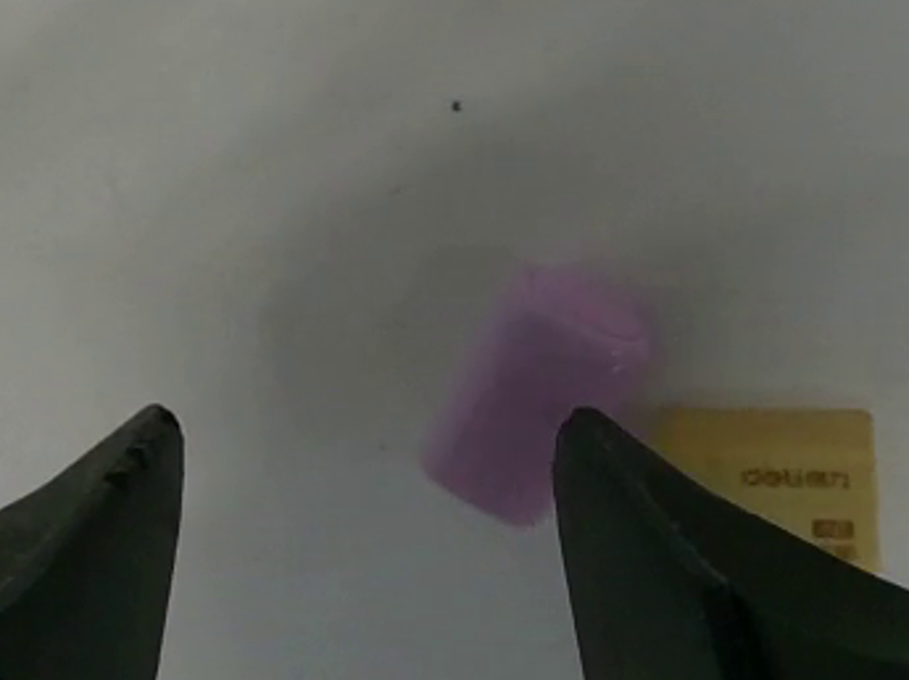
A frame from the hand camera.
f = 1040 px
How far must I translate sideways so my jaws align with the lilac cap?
It comes to 3.0 cm right.
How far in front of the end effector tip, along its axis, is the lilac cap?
Around 1.3 cm to go.
